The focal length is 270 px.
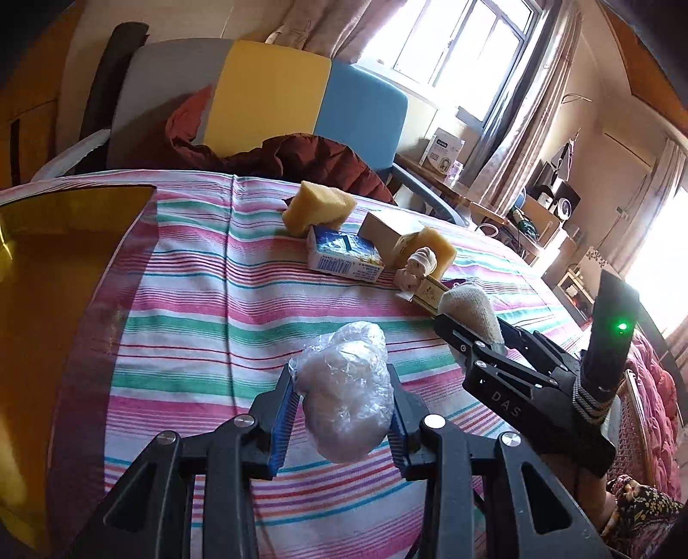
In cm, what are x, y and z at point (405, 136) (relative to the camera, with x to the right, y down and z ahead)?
(37.2, -90.0, 122.6)

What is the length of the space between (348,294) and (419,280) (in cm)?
7.9

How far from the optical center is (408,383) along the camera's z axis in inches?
7.53

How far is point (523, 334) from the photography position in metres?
0.190

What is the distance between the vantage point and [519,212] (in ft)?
4.996

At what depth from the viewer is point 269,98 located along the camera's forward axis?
2.221ft

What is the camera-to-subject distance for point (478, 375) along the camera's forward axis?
134 mm

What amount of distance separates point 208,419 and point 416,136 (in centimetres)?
158.3

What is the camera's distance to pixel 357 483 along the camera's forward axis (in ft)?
0.408

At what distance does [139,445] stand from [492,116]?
2070 millimetres

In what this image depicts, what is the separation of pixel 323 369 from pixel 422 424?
1.64 inches

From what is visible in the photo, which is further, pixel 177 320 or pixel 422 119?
pixel 422 119

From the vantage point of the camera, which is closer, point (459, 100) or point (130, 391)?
point (130, 391)

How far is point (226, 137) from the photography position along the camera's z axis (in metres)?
0.708

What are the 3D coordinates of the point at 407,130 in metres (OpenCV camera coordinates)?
(0.383, -0.931, 1.204)

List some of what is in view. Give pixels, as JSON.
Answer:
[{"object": "crumpled clear plastic bag", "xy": [344, 386]}]

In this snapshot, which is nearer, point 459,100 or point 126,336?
point 126,336

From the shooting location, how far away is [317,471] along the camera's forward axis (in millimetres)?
124
